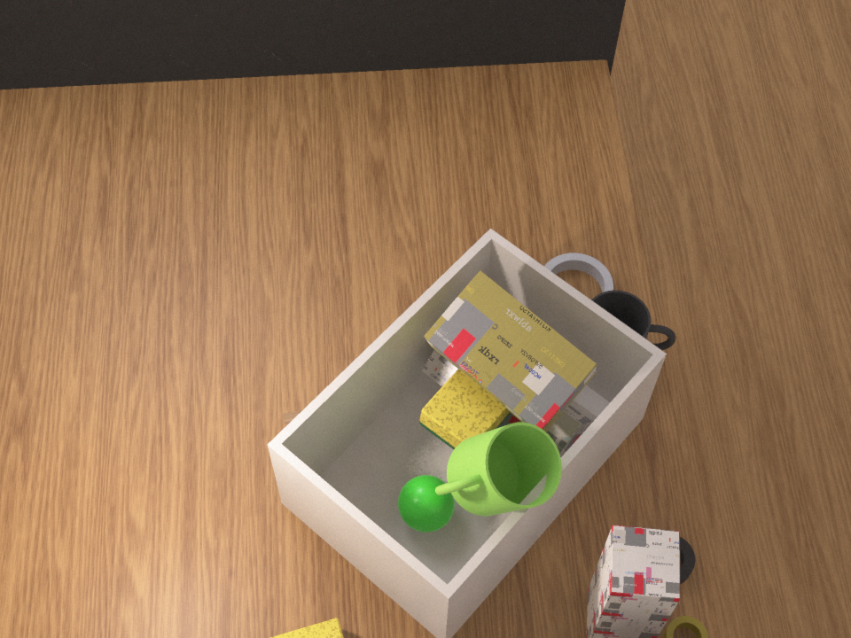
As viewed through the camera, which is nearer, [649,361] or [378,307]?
[649,361]

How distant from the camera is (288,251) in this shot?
1.681 metres

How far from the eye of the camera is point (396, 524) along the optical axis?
148.2 centimetres

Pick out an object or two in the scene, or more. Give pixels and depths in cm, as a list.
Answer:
- ball [425,504]: 142.7 cm

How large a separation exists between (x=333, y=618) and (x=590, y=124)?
81.4cm

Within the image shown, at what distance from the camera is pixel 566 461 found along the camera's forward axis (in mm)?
1344

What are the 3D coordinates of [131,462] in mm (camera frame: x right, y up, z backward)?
(-360, -177, -1523)

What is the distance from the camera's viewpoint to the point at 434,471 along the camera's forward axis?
59.71 inches

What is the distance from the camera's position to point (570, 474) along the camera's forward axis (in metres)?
1.390

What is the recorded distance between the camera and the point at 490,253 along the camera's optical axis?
4.975 feet

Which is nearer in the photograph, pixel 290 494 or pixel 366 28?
pixel 290 494

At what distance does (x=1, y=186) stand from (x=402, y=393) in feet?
2.128

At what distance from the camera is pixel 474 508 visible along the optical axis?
1.346 meters

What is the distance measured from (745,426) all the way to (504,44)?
3.534ft

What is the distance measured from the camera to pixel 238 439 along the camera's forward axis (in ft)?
5.050

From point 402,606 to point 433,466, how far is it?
179 millimetres

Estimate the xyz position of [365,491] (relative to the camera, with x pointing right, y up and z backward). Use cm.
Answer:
(-7.2, -20.9, -150.3)

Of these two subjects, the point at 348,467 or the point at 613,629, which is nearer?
the point at 613,629
